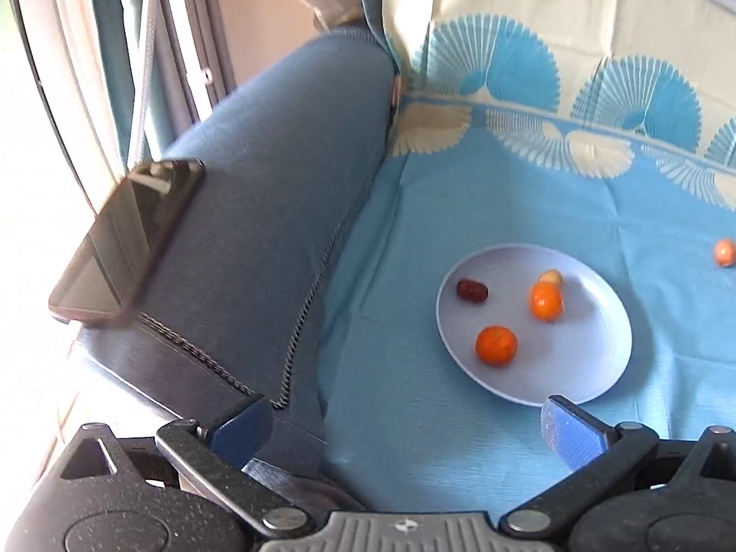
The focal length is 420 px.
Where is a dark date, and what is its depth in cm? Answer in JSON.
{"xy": [472, 290], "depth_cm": 41.1}
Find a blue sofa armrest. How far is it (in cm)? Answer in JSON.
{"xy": [266, 194], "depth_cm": 32.4}
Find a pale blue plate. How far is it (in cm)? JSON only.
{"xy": [589, 372], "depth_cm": 36.2}
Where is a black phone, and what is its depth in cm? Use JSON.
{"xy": [127, 238], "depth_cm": 24.0}
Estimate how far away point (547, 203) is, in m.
0.542
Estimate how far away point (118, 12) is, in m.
0.511
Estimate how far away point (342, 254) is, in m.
0.470
